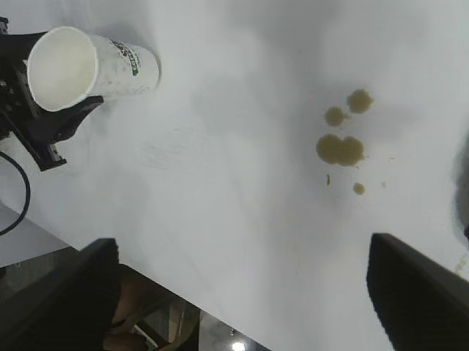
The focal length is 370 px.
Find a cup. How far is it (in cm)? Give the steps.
Pixel: (74, 65)
Opposite edges: (28, 75), (148, 50)
Apparent size = sqrt((148 - 28)**2 + (75 - 50)**2) = 123 px
True size ~ 12.8 cm
Depth = focal length * true size / apparent size = 370 * 12.8 / 123 = 38.5 cm
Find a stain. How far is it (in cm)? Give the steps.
Pixel: (334, 150)
Opposite edges: (316, 147), (363, 153)
Apparent size = sqrt((363 - 316)**2 + (153 - 147)**2) = 47 px
True size ~ 4.1 cm
Depth = focal length * true size / apparent size = 370 * 4.1 / 47 = 32.3 cm
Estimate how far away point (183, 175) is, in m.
0.43
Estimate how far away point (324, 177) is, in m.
0.34
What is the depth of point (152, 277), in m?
0.48
